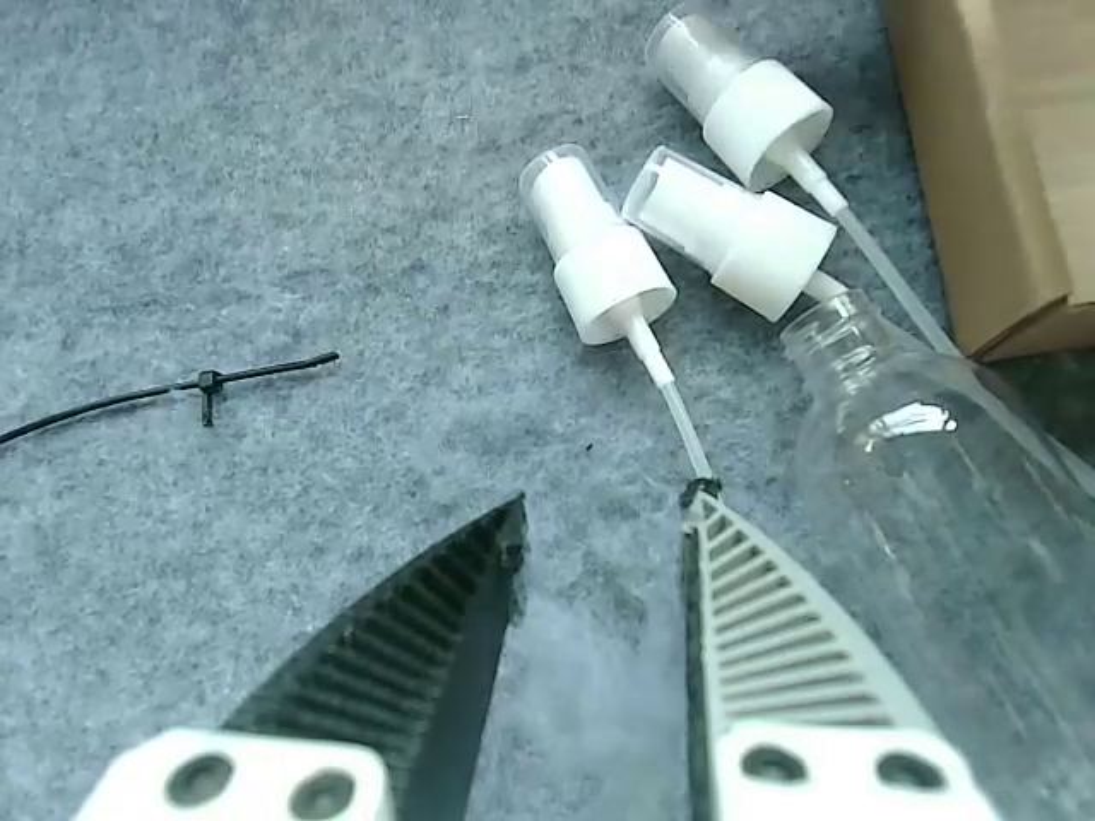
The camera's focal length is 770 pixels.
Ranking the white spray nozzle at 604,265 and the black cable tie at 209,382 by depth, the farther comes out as the black cable tie.
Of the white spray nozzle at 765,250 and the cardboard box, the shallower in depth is the cardboard box.
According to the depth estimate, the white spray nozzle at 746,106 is 6 in from the camera.
